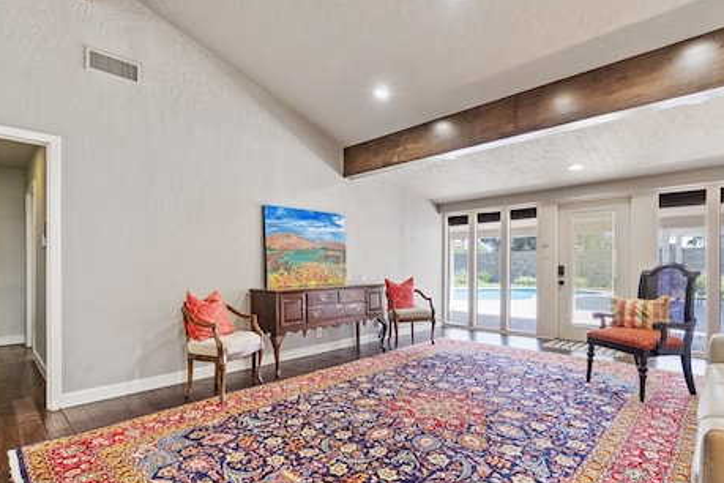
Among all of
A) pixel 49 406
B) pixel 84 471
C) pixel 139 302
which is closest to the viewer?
pixel 84 471

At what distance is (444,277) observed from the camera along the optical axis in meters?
7.37

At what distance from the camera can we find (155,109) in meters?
3.70

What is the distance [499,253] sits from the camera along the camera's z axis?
677 cm

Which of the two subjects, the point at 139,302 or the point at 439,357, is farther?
the point at 439,357

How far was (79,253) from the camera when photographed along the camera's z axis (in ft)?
10.4

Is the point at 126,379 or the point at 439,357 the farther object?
the point at 439,357

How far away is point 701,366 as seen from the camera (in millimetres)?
4202

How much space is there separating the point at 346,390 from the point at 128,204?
252cm

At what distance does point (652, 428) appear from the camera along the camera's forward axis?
255 cm

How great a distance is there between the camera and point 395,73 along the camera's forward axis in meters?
4.03

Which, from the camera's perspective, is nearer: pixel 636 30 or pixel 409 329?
pixel 636 30

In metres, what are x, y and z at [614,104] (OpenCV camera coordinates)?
(2.06, -1.10, 3.31)

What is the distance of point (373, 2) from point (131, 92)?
7.34 ft

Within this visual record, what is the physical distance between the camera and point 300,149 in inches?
195

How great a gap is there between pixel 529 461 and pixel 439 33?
10.7 ft

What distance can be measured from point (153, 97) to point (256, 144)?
1094 mm

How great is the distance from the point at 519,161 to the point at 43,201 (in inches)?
211

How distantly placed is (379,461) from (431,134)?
11.8 ft

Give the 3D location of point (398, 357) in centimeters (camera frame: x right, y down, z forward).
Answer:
(43, 138, 453)

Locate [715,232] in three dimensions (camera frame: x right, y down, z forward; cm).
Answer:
(429, -8, 480)

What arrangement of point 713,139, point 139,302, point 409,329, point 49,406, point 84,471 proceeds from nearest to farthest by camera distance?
point 84,471
point 49,406
point 139,302
point 713,139
point 409,329

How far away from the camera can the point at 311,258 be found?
4895mm
